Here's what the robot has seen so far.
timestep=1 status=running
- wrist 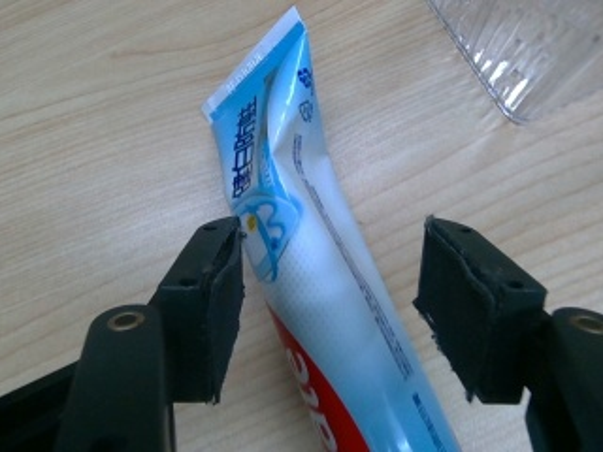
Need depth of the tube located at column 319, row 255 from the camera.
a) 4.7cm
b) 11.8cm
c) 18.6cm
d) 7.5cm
b
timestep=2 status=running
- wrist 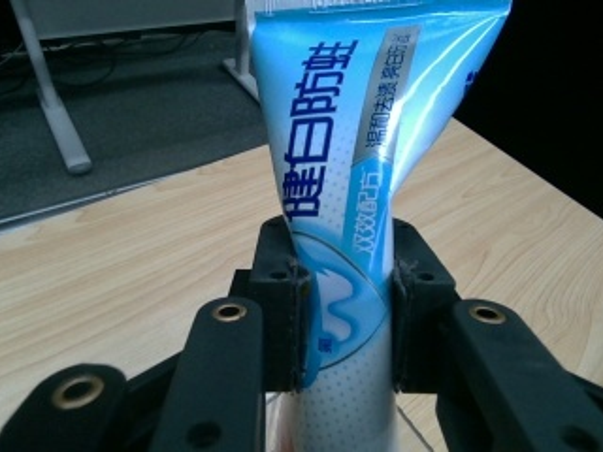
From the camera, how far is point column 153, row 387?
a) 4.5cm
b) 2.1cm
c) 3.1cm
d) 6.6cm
d
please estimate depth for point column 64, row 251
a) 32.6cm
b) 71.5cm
a
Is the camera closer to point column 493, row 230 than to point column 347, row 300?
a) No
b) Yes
a
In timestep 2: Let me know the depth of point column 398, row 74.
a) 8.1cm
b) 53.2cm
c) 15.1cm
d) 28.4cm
a
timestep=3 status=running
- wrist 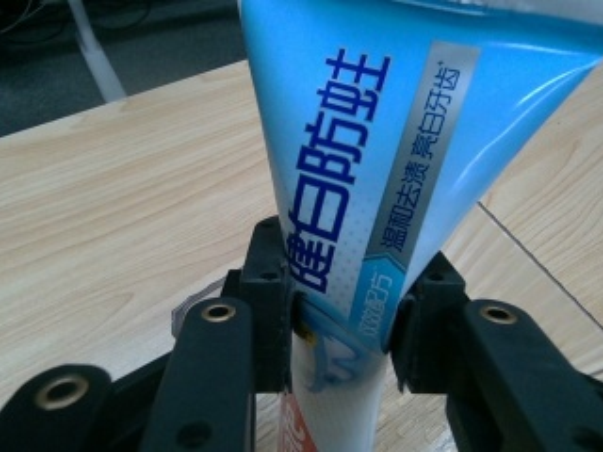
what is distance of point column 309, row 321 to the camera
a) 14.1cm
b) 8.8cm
b
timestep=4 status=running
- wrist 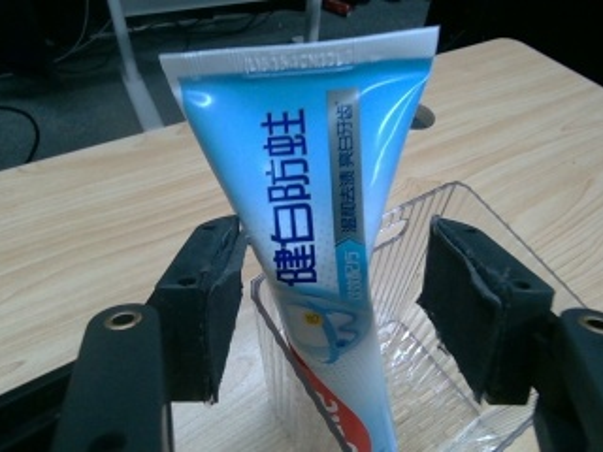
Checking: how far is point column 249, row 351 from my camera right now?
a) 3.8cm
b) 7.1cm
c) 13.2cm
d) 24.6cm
d
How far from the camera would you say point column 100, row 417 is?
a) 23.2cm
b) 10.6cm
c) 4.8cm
c
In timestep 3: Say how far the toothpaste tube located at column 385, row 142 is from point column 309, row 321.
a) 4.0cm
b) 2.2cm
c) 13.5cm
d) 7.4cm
a
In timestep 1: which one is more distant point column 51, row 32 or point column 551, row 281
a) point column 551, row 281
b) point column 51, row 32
b
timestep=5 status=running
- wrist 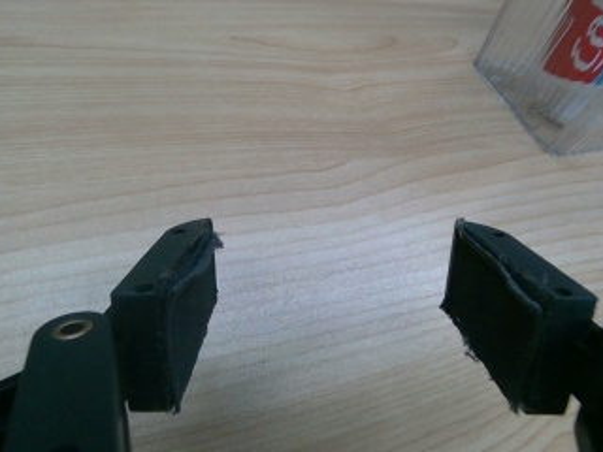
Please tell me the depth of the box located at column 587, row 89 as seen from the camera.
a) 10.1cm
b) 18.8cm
b
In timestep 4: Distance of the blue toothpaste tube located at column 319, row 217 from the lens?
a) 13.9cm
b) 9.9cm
b
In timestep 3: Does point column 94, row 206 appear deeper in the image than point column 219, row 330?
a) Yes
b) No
a
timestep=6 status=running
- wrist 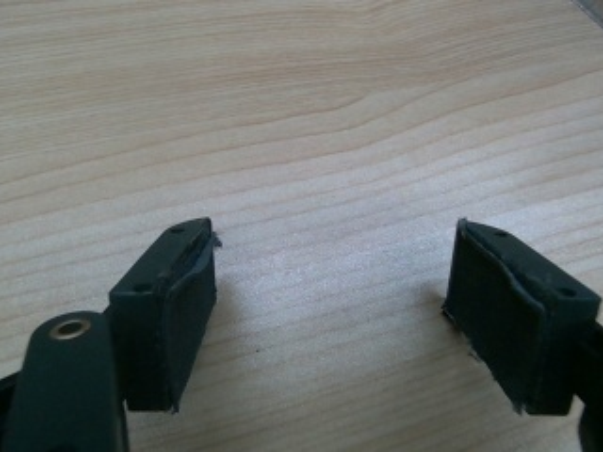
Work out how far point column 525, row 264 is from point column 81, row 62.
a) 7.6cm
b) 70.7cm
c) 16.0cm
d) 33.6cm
c
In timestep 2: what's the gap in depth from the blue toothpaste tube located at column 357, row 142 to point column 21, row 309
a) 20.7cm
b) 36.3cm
a
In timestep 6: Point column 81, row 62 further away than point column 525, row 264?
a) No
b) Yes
b
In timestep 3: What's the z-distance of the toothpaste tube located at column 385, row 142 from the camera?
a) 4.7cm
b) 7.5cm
b
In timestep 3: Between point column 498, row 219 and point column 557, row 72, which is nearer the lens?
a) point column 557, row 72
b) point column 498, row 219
a
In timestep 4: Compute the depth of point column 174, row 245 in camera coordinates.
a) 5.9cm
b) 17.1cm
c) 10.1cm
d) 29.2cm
d
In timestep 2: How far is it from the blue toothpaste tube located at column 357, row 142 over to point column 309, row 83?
1.5cm.
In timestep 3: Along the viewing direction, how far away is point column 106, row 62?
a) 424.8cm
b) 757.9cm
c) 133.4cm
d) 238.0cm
c
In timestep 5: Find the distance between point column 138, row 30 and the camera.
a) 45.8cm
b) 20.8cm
b
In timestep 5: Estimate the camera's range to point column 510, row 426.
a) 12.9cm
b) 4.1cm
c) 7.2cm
a
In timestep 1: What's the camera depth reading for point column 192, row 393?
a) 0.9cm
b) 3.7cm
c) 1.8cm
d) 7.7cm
d
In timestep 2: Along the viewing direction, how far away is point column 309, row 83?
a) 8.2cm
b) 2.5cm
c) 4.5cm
a
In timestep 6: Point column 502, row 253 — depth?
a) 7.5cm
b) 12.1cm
a
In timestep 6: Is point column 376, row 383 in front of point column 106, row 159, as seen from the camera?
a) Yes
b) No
a
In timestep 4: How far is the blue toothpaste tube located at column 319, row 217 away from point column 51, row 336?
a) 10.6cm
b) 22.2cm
b
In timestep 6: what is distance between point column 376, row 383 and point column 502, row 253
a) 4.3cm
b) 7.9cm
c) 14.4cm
a
